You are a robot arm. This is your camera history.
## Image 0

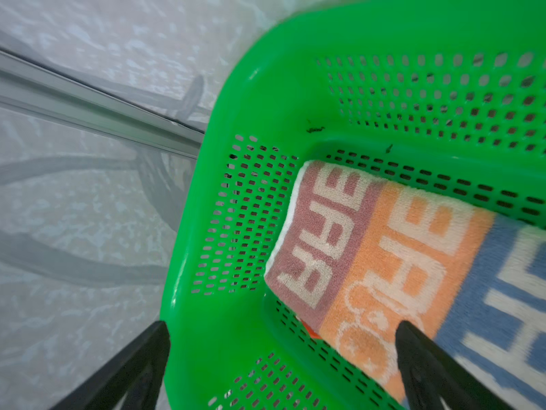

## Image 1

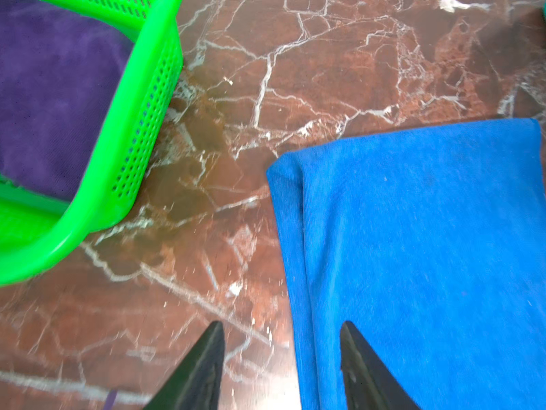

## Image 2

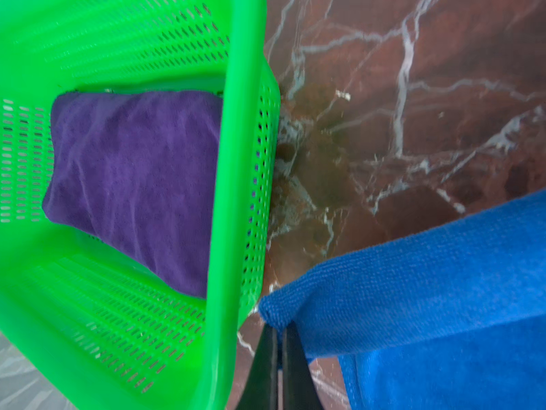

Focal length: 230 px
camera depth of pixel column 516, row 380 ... 5 in
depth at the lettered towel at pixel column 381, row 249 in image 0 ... 6 in
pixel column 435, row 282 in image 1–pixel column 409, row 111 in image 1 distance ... 7 in
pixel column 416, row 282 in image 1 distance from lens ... 9 in
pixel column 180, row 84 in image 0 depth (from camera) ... 9 in
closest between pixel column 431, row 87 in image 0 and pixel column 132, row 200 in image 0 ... Pixel column 431, row 87 in image 0
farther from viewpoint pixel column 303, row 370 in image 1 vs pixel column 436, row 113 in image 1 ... Pixel column 436, row 113 in image 1
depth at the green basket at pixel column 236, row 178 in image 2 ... 4 in
